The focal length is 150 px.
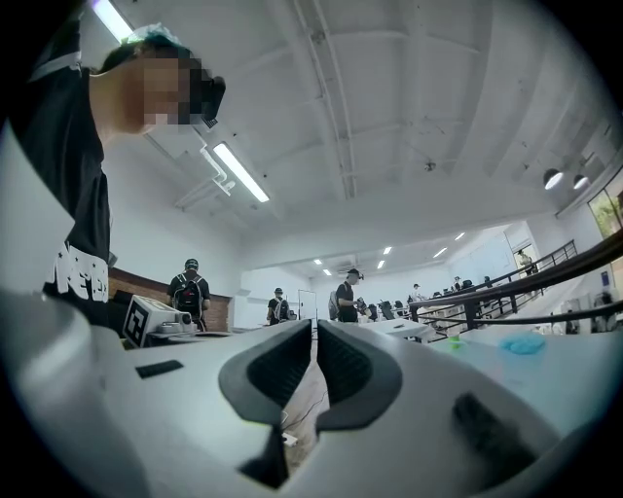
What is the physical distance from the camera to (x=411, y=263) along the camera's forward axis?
452.4cm

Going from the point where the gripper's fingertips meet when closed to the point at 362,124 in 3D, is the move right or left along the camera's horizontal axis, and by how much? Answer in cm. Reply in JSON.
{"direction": "right", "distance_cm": 79.2}

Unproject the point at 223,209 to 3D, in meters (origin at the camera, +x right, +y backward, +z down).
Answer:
(-2.049, -2.955, -0.921)

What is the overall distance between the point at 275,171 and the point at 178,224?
2.09m

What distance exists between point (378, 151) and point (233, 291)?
14.135ft

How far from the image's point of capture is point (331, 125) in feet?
5.64

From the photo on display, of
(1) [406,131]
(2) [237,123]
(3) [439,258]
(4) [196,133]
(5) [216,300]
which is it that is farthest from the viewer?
(3) [439,258]

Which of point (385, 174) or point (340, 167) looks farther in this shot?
point (385, 174)

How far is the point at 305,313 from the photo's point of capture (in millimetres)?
4122

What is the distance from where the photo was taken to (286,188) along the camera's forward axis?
115.68 inches

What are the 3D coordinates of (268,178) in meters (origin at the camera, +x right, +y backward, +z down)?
(-0.893, -2.621, -1.396)

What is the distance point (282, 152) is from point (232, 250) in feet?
8.26

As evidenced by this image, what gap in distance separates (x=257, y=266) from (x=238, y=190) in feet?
5.78

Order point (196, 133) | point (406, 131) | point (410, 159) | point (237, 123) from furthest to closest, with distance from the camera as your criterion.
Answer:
point (410, 159) → point (406, 131) → point (237, 123) → point (196, 133)

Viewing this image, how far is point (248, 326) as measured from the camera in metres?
3.33

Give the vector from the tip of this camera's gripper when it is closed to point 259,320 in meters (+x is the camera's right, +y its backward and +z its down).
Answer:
(-1.517, -3.626, 1.900)

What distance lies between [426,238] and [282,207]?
10.819ft

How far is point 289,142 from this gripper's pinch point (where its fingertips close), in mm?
2683

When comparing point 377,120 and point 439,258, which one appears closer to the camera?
point 377,120

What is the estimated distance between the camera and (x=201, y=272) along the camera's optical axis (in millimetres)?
2534

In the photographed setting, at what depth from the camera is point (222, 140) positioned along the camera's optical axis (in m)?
1.61

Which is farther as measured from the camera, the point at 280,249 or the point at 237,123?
the point at 280,249

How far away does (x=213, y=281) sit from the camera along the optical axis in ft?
9.01

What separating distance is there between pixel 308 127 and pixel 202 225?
2.76m

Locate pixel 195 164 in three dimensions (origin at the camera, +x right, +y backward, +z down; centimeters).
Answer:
(-201.6, -188.0, -145.1)

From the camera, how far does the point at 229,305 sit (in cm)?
311.5

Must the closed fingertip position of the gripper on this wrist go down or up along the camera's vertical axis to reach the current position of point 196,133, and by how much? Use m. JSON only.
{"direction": "up", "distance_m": 1.364}
